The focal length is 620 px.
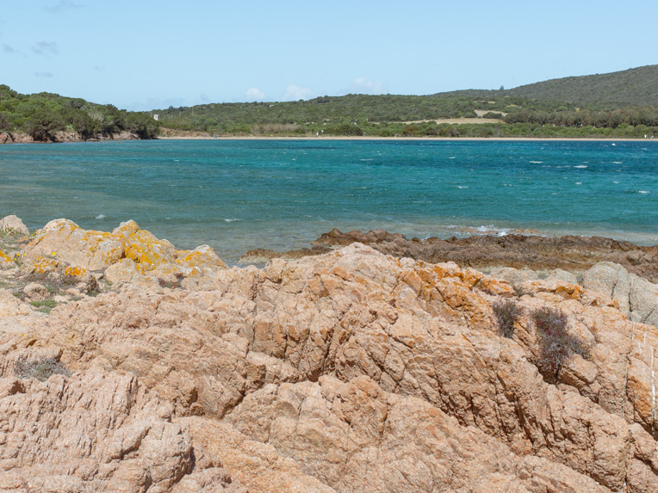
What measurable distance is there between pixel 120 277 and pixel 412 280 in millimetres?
7082

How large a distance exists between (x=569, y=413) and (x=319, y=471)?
7.96 feet

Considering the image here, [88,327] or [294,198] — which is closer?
[88,327]

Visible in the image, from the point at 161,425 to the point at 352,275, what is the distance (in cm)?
317

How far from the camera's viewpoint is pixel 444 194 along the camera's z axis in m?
41.4

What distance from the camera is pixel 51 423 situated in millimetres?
4812

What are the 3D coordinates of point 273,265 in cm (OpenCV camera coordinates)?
(-78, 26, 862)

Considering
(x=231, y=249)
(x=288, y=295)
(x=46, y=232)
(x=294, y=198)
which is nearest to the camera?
(x=288, y=295)

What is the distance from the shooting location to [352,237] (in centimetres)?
2397

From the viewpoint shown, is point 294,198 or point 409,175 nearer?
point 294,198

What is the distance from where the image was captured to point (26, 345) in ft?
20.4

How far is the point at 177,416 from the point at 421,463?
7.75ft

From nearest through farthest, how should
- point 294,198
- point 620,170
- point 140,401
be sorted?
point 140,401 → point 294,198 → point 620,170

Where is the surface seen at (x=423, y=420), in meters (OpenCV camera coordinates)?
(0.91, 1.70, 6.25)

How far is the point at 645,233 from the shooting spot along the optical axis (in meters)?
28.1

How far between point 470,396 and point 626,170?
67.9 m

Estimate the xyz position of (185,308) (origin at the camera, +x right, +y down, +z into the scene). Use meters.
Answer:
(-1.67, 0.72, 7.14)

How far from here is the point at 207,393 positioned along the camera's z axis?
635 centimetres

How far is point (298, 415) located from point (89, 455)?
2.24 m

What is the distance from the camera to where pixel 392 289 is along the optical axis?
772cm

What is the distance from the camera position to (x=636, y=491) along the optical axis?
591 cm

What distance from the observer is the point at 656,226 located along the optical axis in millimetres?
29991
